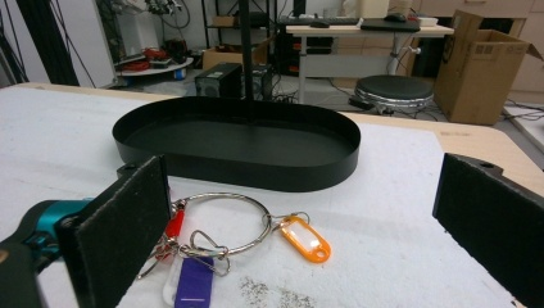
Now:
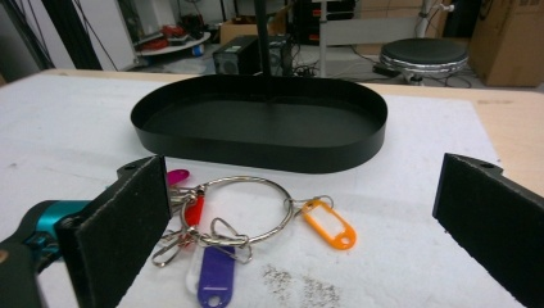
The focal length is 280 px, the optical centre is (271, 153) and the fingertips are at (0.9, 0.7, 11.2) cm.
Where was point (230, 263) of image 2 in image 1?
[208, 275]
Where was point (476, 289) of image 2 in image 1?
[439, 299]
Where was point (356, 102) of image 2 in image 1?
[332, 127]
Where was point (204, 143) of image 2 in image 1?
[186, 159]
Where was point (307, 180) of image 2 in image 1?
[285, 198]
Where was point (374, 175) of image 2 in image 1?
[347, 195]
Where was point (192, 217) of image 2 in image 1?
[172, 230]
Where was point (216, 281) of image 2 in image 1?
[193, 293]
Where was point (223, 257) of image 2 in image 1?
[202, 269]
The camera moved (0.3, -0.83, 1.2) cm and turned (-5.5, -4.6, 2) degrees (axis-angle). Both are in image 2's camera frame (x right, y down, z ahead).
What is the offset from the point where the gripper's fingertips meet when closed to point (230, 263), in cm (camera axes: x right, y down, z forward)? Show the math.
Same point in image 1: (208, 275)
Lens distortion: small
Without the rotation = (208, 275) rotated by (5.5, 4.6, -2) degrees = (237, 244)
Parallax in y = 244 - 263 = -19 px
Pixels from centre = 244 - 153 = 91 px
Depth = (focal length * move down - pixels from centre * move ahead) / parallax = (280 * (-0.83) - 91 * 1.2) / (-19) = (-232.4 - 109.2) / (-19) = -341.6 / (-19) = 18.0 cm
Right of the camera = (x - centre x) * depth / focal length = (230 - 271) * 18.0 / 280 = -2.6 cm
Down from the camera = (y - centre y) * depth / focal length = (263 - 153) * 18.0 / 280 = 7.1 cm
From the fingertips = (right, down, depth) - fingertips = (-2.6, 7.1, 18.0) - (0.9, 0.7, 11.2) = (-3.5, 6.4, 6.8) cm
Would the fingertips close on that exact spot? no
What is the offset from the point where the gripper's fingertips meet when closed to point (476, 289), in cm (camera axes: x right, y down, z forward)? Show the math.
Same point in image 1: (439, 299)
Lens distortion: small
Without the rotation = (439, 299) rotated by (5.5, 4.6, -2) degrees = (467, 267)
Parallax in y = 267 - 289 = -22 px
Pixels from centre = 267 - 153 = 114 px
Depth = (focal length * move down - pixels from centre * move ahead) / parallax = (280 * (-0.83) - 114 * 1.2) / (-22) = (-232.4 - 136.8) / (-22) = -369.2 / (-22) = 16.8 cm
Right of the camera = (x - centre x) * depth / focal length = (476 - 271) * 16.8 / 280 = 12.3 cm
Down from the camera = (y - centre y) * depth / focal length = (289 - 153) * 16.8 / 280 = 8.2 cm
From the fingertips = (right, down, depth) - fingertips = (12.3, 8.2, 16.8) - (0.9, 0.7, 11.2) = (11.4, 7.5, 5.6) cm
Would the fingertips close on that exact spot? no
